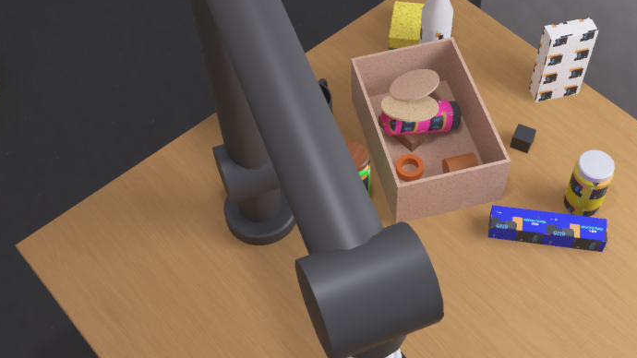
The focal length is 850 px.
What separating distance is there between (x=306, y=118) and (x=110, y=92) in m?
1.914

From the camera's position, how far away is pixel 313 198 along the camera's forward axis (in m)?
0.805

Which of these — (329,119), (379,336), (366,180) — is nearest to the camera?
(379,336)

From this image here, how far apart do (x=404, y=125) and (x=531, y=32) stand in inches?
27.33

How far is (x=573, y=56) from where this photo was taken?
1577mm

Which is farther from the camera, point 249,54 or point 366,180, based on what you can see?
point 366,180

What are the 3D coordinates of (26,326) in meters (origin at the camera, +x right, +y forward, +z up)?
(-0.750, 2.202, -0.378)

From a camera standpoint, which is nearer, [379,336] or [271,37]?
[379,336]

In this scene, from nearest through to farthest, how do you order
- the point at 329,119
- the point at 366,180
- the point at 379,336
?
the point at 379,336 < the point at 329,119 < the point at 366,180

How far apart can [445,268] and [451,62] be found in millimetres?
415

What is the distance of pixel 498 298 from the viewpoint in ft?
4.720

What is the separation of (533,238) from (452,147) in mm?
241

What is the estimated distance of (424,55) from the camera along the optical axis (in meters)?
1.630

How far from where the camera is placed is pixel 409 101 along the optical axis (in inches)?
61.02

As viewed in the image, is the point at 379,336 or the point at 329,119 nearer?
the point at 379,336

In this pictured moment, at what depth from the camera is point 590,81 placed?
2025 mm

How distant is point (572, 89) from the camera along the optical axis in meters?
1.662

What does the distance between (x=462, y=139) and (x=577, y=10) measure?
526 mm

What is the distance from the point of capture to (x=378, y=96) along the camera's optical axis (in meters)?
1.691

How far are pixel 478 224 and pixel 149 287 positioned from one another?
0.588 m

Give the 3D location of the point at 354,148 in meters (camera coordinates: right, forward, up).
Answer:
(0.060, 1.445, 0.052)

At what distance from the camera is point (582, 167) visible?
4.691ft

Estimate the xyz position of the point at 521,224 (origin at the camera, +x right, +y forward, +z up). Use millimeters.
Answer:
(349, 1472, -79)
